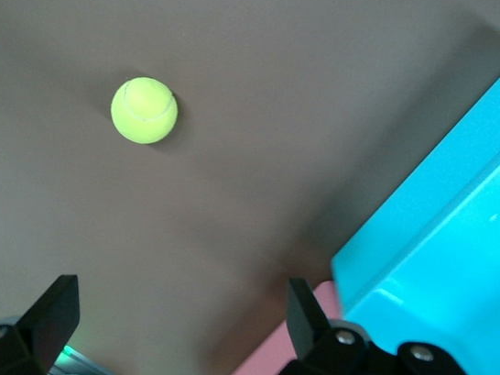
width of the yellow-green tennis ball near (144,109): 6.8cm
camera-nearest of the pink-red bin near (277,352) and the yellow-green tennis ball near (144,109): The yellow-green tennis ball
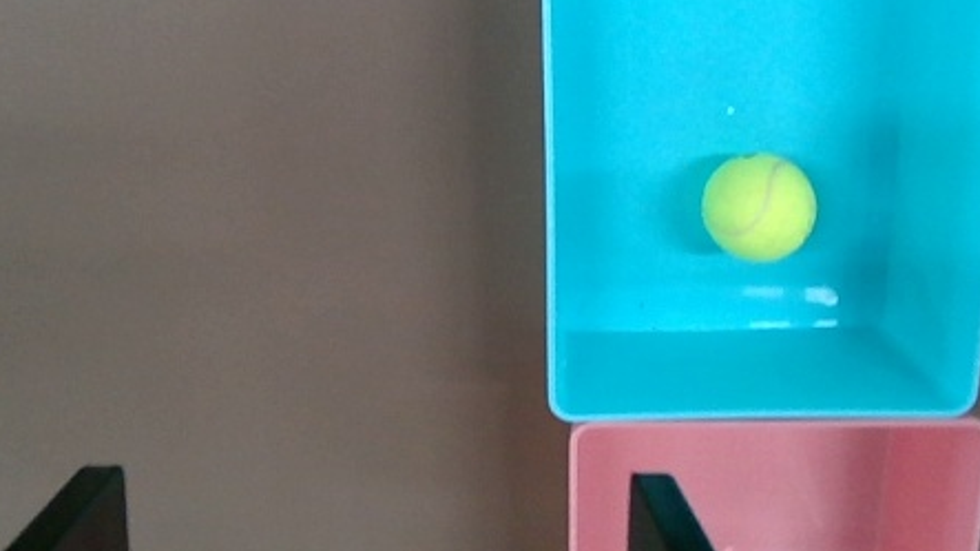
width of the ball near (759,202): 6.7cm
